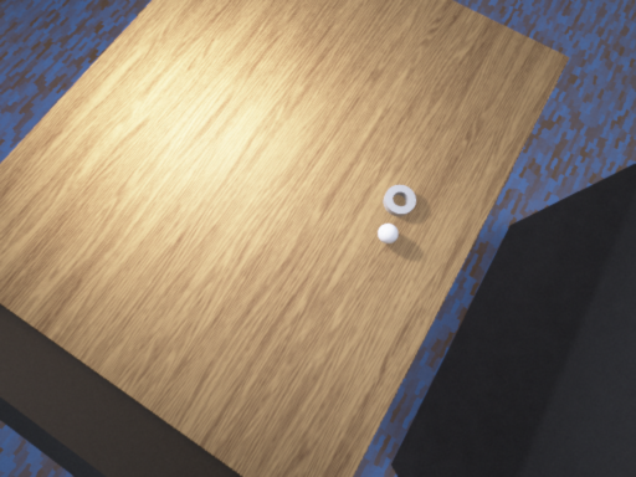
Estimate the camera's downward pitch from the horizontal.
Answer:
About 76°
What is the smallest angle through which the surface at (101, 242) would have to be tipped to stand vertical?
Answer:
About 90°
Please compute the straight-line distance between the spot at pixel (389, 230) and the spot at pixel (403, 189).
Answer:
About 103mm
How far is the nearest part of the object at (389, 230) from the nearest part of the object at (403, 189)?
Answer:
About 28mm
